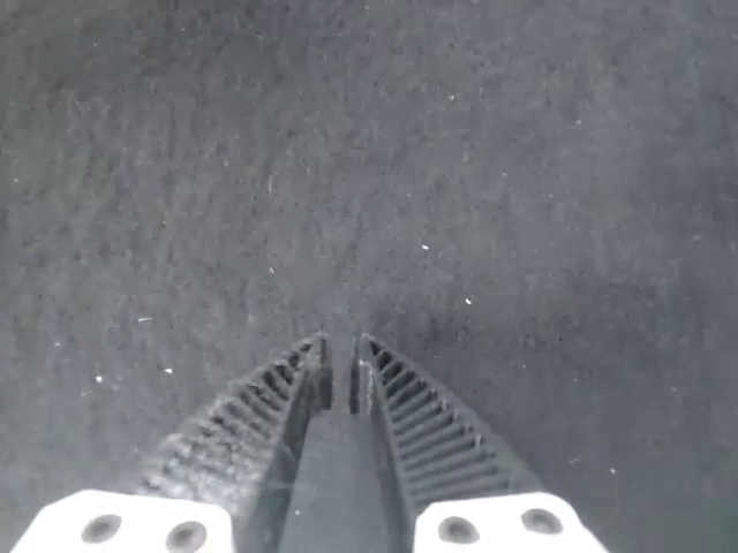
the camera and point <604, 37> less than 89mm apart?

No.

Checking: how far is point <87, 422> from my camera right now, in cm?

14.4

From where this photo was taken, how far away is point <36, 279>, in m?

0.149

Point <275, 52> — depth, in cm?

14.9

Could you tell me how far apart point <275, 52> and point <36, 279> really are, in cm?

9.3

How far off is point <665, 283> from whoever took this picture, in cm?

13.6

